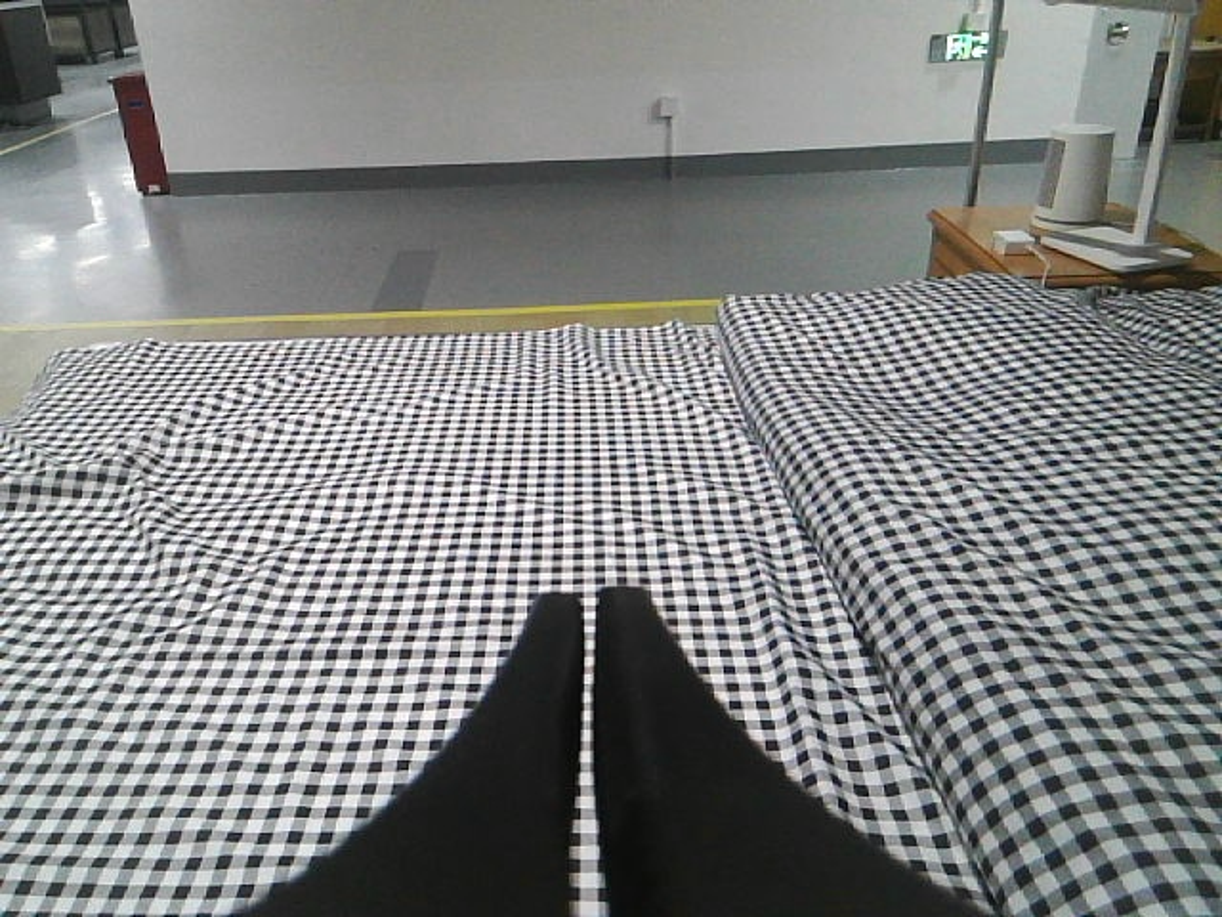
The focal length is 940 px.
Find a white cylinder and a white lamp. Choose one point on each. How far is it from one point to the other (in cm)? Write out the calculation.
White cylinder: pixel (1075, 163), depth ≈ 180.7 cm
White lamp: pixel (1117, 249), depth ≈ 170.1 cm
Gap across the image ≈ 18.3 cm
Depth gap = 180.7 - 170.1 = 10.6 cm
Straight-line distance = sqrt(gap across the image^2 + depth gap^2) = sqrt(18.3^2 + 10.6^2) = 21.1 cm
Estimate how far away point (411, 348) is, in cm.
144.6
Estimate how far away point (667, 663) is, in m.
0.10
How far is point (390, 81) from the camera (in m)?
4.46
